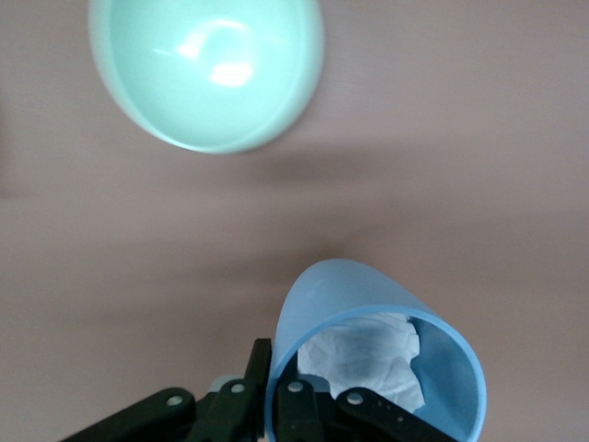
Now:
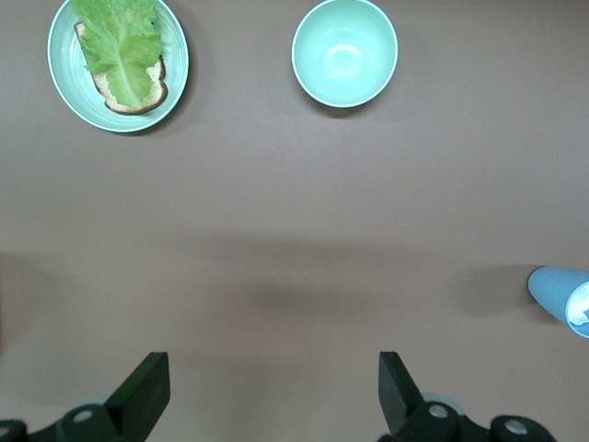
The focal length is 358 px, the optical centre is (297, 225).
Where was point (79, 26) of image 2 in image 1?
out of view
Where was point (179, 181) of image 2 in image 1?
[4, 296]
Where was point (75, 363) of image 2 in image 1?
out of view
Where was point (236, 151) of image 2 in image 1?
[80, 236]
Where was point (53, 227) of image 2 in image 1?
out of view
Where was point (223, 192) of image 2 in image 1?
[80, 302]
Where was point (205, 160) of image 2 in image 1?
[35, 258]
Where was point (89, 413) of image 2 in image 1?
on the gripper
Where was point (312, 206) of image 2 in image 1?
[226, 301]
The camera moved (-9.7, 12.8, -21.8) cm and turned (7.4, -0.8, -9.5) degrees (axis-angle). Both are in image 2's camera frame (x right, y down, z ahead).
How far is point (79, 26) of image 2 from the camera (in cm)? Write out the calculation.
In image 1: out of view, so can't triangulate
Estimated depth ≈ 49.1 cm
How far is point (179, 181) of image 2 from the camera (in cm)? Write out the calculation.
In image 1: (4, 296)
Lens distortion: small
Corrected for the turn = (4, 296) rotated by (-7.4, 0.8, 9.5) degrees = (-7, 294)
Disparity in x = -7 - 179 = -186 px
Pixels from centre = -7 - 297 = -304 px
Depth = (focal length * move right - pixels from centre * move ahead) / disparity = (358 * (-9.7) - (-304) * (-21.8)) / (-186) = (-3472.6 - 6627.2) / (-186) = -10099.8 / (-186) = 54.3 cm
